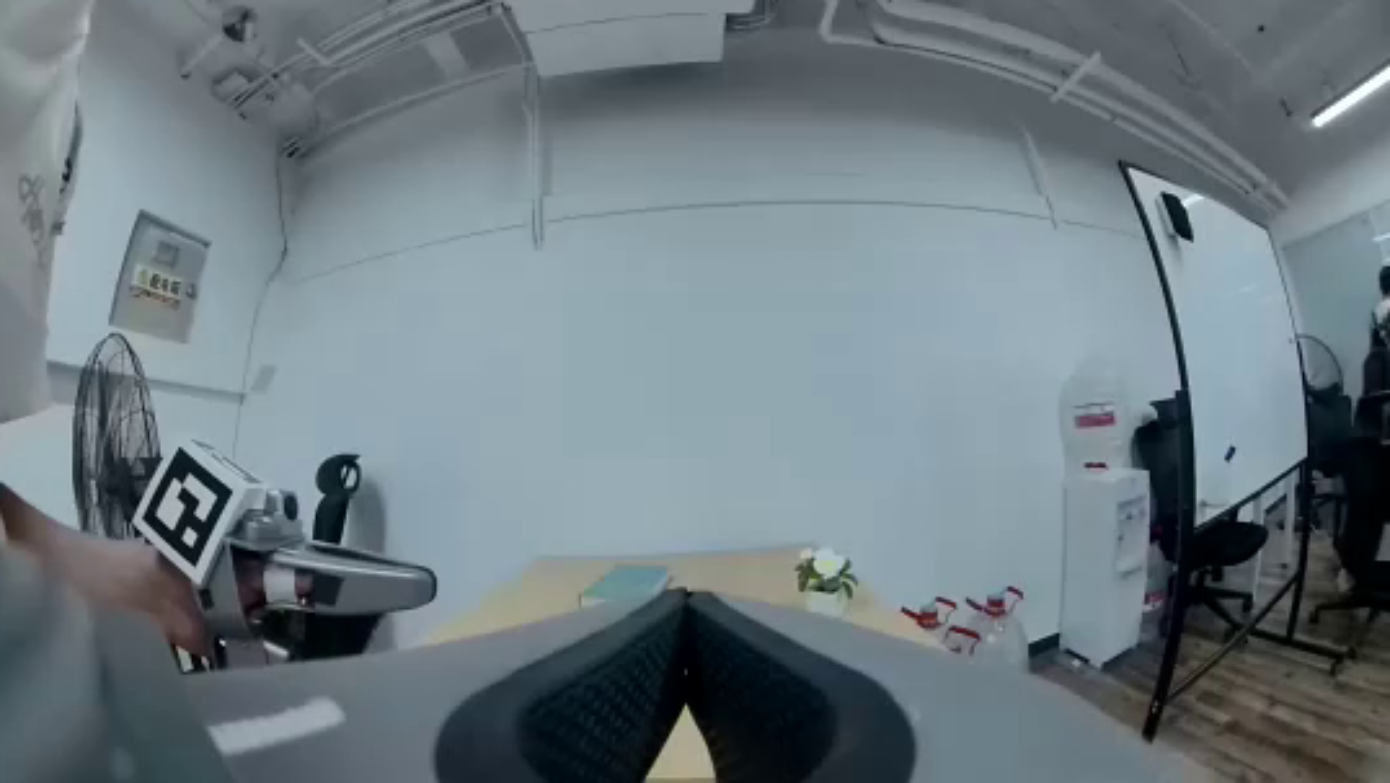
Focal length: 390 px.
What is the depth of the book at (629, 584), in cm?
97.5
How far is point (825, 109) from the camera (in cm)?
153.7
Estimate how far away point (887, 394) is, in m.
1.400
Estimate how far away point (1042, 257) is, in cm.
144.1
